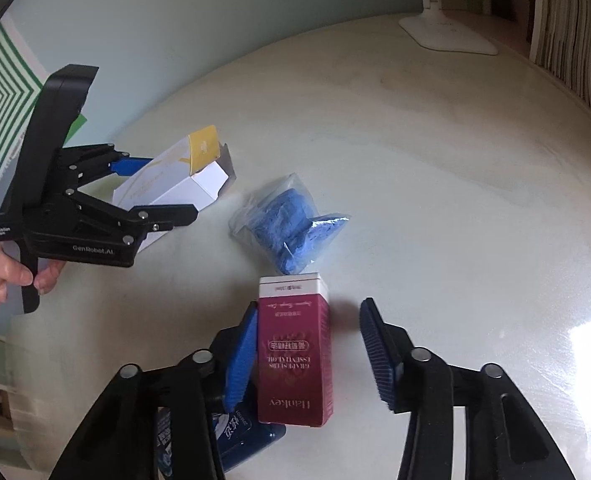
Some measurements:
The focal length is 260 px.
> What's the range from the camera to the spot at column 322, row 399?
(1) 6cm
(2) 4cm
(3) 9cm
(3)
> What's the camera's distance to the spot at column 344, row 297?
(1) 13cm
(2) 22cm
(1)
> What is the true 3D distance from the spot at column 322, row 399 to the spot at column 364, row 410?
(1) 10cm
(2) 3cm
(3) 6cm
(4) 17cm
(2)
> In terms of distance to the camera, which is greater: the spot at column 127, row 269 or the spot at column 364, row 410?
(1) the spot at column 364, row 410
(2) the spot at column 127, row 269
(2)
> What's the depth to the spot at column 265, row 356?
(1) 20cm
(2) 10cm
(2)
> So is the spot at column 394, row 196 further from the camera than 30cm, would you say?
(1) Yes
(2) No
(2)
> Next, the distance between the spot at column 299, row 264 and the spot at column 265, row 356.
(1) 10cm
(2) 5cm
(2)
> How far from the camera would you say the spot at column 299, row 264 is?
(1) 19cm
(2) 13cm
(2)
